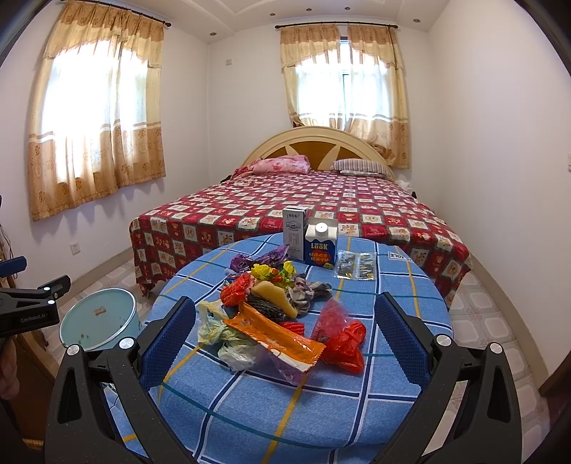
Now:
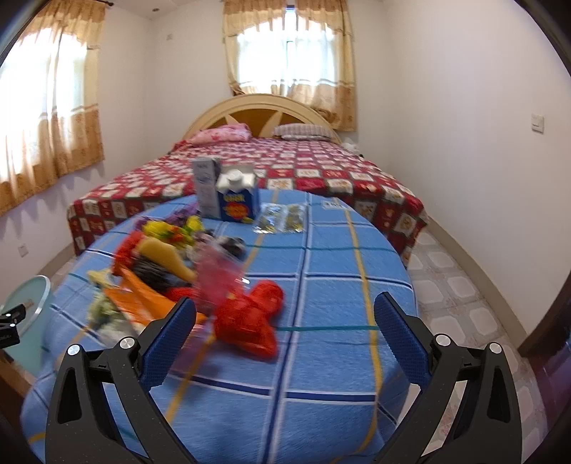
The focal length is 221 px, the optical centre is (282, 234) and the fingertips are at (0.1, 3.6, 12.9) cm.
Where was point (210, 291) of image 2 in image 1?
[327, 328]
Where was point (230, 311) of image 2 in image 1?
[337, 342]
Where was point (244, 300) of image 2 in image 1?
[346, 334]
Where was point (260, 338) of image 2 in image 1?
[355, 359]
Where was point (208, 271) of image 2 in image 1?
[329, 315]
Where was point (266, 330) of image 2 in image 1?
[358, 354]
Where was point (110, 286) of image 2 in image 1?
[225, 316]
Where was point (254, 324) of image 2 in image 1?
[352, 350]
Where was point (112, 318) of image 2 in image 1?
[234, 343]
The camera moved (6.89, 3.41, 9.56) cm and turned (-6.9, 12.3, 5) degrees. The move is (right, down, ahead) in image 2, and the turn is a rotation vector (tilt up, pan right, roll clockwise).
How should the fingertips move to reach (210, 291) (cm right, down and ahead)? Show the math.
Same point in image 1: (327, 328)
Lens distortion: too large to triangulate
Depth by eye ~ 17.3 cm
Right of the camera ~ -6.0 cm
Down from the camera ~ 4.8 cm
From the fingertips = (right, down, depth) - fingertips = (-6.0, 4.8, 17.3) - (0.1, 3.6, 12.9) = (-6.1, 1.2, 4.4) cm
If I closed now, would that point be between the fingertips? no
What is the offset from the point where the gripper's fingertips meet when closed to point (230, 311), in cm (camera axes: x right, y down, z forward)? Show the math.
Same point in image 1: (337, 342)
Lens distortion: too large to triangulate
Depth by eye ~ 17.5 cm
Right of the camera ~ -4.4 cm
Down from the camera ~ 6.6 cm
From the fingertips = (right, down, depth) - fingertips = (-4.4, 6.6, 17.5) - (0.1, 3.6, 12.9) = (-4.5, 3.0, 4.6) cm
If I closed now, would that point be between the fingertips? no
